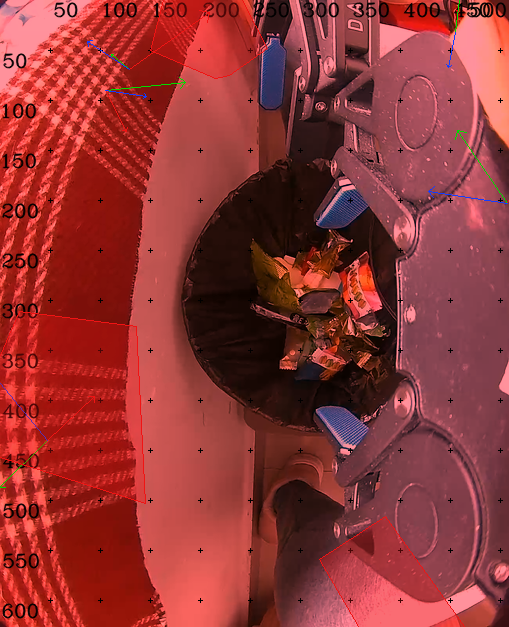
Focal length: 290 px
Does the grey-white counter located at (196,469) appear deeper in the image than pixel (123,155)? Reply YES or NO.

YES

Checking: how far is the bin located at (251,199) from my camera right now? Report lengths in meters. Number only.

0.352

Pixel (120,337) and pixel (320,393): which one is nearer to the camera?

pixel (120,337)

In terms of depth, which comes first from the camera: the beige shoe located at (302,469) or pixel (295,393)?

pixel (295,393)

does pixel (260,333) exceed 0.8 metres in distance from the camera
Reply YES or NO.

NO

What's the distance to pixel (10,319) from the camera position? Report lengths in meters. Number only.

0.098

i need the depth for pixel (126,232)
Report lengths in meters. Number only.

0.181

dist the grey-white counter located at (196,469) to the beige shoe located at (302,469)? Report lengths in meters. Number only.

0.318

